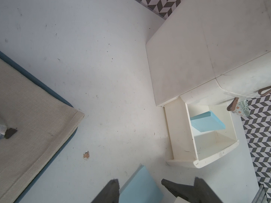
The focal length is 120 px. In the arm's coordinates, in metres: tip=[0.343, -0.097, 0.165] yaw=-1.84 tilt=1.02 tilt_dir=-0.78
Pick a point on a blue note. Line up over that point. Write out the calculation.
Blue note: pixel (208, 122)
Going straight down, the gripper lands at: (95, 172)
Error right in the picture ≈ 0.255 m
Error up in the picture ≈ 0.109 m
Picture right, in the arm's axes = (cos(yaw), sin(yaw)) = (cos(-1.84), sin(-1.84)) = (-0.266, -0.964)
Picture up, in the arm's axes = (-sin(yaw), cos(yaw)) = (0.964, -0.266)
Move = error right * picture right + error up * picture up = 0.255 * (-0.266, -0.964) + 0.109 * (0.964, -0.266) = (0.037, -0.275) m
Goal = tip + move = (0.343, -0.097) + (0.037, -0.275) = (0.380, -0.372) m
Distance to move = sqrt(0.037^2 + (-0.275)^2) = 0.277 m
Lined up to begin with (within 0.02 m)? 0.277 >= 0.02, so no
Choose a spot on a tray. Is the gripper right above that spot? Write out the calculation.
Tray: pixel (19, 66)
Going straight down, the gripper lands at: (95, 172)
Error right in the picture ≈ -0.122 m
Error up in the picture ≈ 0.128 m
Picture right, in the arm's axes = (cos(yaw), sin(yaw)) = (cos(-1.84), sin(-1.84)) = (-0.266, -0.964)
Picture up, in the arm's axes = (-sin(yaw), cos(yaw)) = (0.964, -0.266)
Move = error right * picture right + error up * picture up = -0.122 * (-0.266, -0.964) + 0.128 * (0.964, -0.266) = (0.156, 0.084) m
Goal = tip + move = (0.343, -0.097) + (0.156, 0.084) = (0.499, -0.013) m
Distance to move = sqrt(0.156^2 + 0.084^2) = 0.177 m
Lined up (within 0.02 m)? 0.177 >= 0.02, so no
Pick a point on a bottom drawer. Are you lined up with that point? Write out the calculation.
Bottom drawer: pixel (180, 132)
Going straight down, the gripper lands at: (95, 172)
Error right in the picture ≈ 0.158 m
Error up in the picture ≈ 0.074 m
Picture right, in the arm's axes = (cos(yaw), sin(yaw)) = (cos(-1.84), sin(-1.84)) = (-0.266, -0.964)
Picture up, in the arm's axes = (-sin(yaw), cos(yaw)) = (0.964, -0.266)
Move = error right * picture right + error up * picture up = 0.158 * (-0.266, -0.964) + 0.074 * (0.964, -0.266) = (0.029, -0.172) m
Goal = tip + move = (0.343, -0.097) + (0.029, -0.172) = (0.372, -0.269) m
Distance to move = sqrt(0.029^2 + (-0.172)^2) = 0.174 m
Lined up (within 0.02 m)? 0.174 >= 0.02, so no
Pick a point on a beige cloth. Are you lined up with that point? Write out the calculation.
Beige cloth: pixel (9, 107)
Going straight down, the gripper lands at: (95, 172)
Error right in the picture ≈ -0.116 m
Error up in the picture ≈ 0.075 m
Picture right, in the arm's axes = (cos(yaw), sin(yaw)) = (cos(-1.84), sin(-1.84)) = (-0.266, -0.964)
Picture up, in the arm's axes = (-sin(yaw), cos(yaw)) = (0.964, -0.266)
Move = error right * picture right + error up * picture up = -0.116 * (-0.266, -0.964) + 0.075 * (0.964, -0.266) = (0.103, 0.092) m
Goal = tip + move = (0.343, -0.097) + (0.103, 0.092) = (0.446, -0.005) m
Distance to move = sqrt(0.103^2 + 0.092^2) = 0.138 m
Lined up (within 0.02 m)? 0.138 >= 0.02, so no
